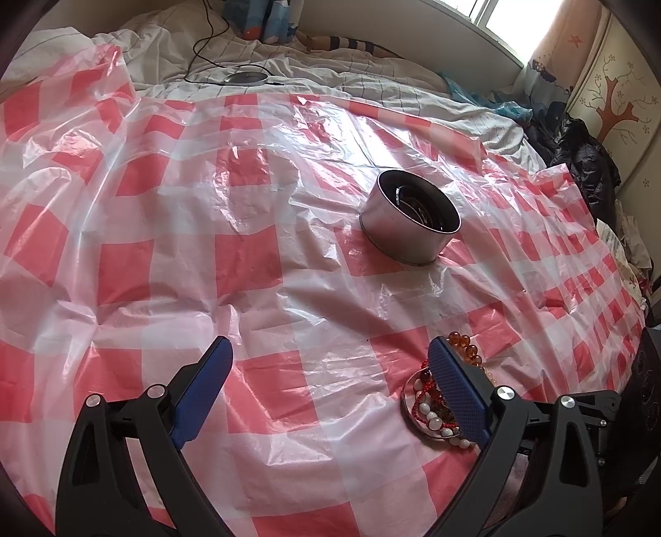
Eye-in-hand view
Q1. Find the real distance, not the image one, between pixel [503, 341] and the plastic sheet at pixel [248, 248]. (Unit: cm)
A1. 26.2

Q2. Range to pixel [320, 199] in cm?
A2. 24.9

Q3. How far away does the plastic sheet at pixel [248, 248] sit from the point where this was shot in cm?
A3. 20.4

